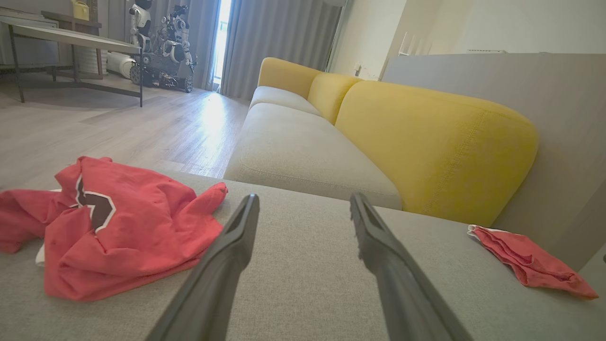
Find the distance between the grey seat located at (x=303, y=151) and the camera. 0.77 meters
What distance separates the point at (x=207, y=165) from the camera? 1.28 meters
How much further from the lens than the point at (x=521, y=99) is the point at (x=192, y=61)? 2.21 meters
